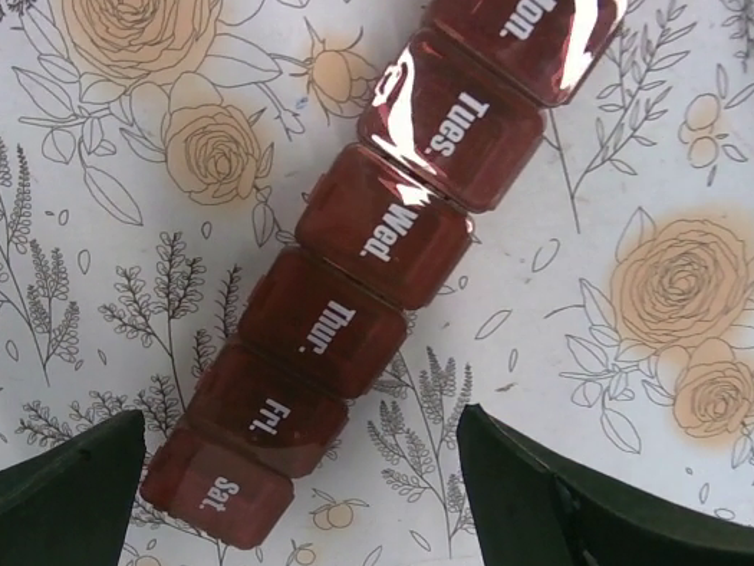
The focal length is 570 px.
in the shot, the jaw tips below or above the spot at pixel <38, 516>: Above.
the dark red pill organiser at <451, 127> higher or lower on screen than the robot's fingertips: Higher.
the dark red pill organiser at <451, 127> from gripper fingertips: 3.2 inches.
